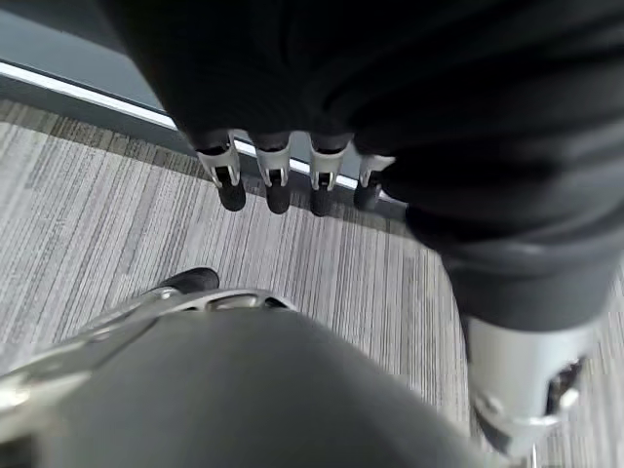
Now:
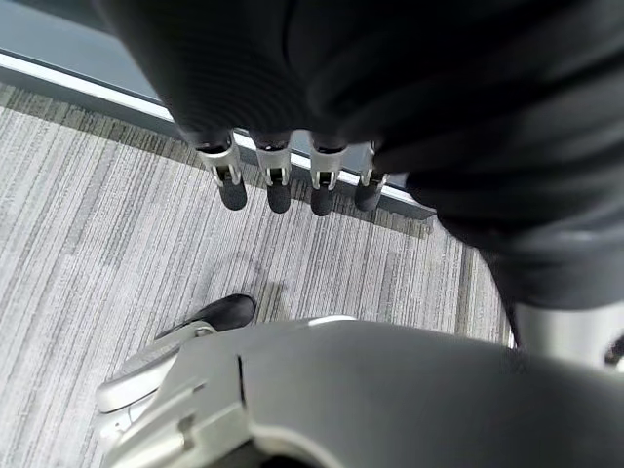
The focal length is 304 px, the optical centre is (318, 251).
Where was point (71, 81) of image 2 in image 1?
[134, 111]
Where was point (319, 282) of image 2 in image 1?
[349, 287]
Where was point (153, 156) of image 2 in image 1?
[195, 179]
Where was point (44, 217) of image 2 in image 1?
[97, 239]
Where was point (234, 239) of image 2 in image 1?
[273, 252]
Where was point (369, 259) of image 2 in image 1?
[388, 265]
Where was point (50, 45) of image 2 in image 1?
[114, 78]
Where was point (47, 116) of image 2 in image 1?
[92, 143]
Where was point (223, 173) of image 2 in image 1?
on the gripper
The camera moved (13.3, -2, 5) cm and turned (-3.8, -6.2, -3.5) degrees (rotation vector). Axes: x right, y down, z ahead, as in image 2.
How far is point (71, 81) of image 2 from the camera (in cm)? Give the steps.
Match in image 1: (134, 111)
Lens distortion: small
Corrected for the turn = (134, 111) rotated by (3.8, 6.2, 3.5) degrees = (180, 85)
Parallax in x = 180 − 71 = 109 px
Pixels from centre = 180 − 318 = -138 px
Depth = (focal length × move right − pixels from centre × move ahead) / parallax = (304 × 13.3 − (-138) × 5) / 109 = (4043.2 − (-690)) / 109 = 4733.2 / 109 = 43.4 cm
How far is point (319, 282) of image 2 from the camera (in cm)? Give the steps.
Match in image 1: (349, 287)
Lens distortion: small
Corrected for the turn = (349, 287) rotated by (3.8, 6.2, 3.5) degrees = (381, 270)
Parallax in x = 381 − 319 = 62 px
Pixels from centre = 381 − 318 = 63 px
Depth = (focal length × move right − pixels from centre × move ahead) / parallax = (304 × 13.3 − 63 × 5) / 62 = (4043.2 − 315) / 62 = 3728.2 / 62 = 60.1 cm
